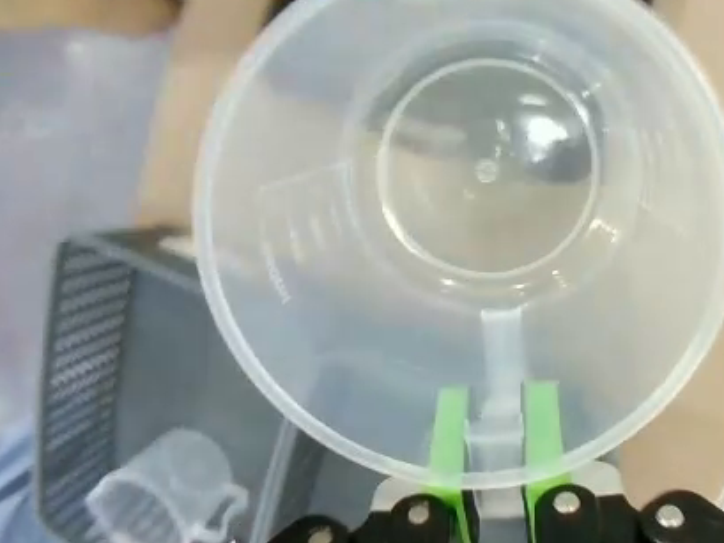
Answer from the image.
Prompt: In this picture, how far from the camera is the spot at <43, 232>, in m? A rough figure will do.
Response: It's roughly 1.74m from the lens.

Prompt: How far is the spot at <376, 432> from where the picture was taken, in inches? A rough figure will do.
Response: About 5in.

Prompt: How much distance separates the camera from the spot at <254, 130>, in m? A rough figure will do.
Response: The depth is 0.12m.

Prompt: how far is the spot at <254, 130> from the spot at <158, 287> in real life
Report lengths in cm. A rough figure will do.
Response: I get 50cm.

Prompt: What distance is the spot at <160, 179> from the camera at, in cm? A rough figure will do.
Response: Somewhere near 58cm.

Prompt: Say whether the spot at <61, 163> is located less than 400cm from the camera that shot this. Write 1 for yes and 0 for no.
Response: 1

